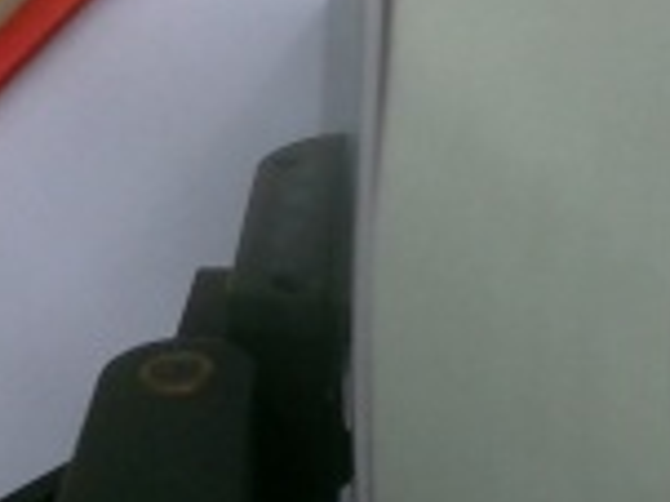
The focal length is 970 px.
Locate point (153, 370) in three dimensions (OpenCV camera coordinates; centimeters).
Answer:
(-1.4, 0.9, 7.6)

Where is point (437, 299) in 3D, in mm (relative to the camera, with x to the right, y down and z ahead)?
(6, 3, 59)

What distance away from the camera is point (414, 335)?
0.059 m

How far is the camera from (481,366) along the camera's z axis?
0.059 m

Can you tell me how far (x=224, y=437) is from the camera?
0.067m

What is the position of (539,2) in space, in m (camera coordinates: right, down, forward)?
(0.012, -0.015, 0.056)

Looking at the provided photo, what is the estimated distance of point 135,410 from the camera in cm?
7.0

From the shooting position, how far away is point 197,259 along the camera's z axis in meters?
0.293

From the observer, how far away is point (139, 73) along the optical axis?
0.951 feet

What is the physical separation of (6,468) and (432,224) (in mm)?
269

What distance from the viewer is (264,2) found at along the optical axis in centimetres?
28.9

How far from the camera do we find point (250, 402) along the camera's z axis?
0.234 ft

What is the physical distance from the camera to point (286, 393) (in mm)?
80
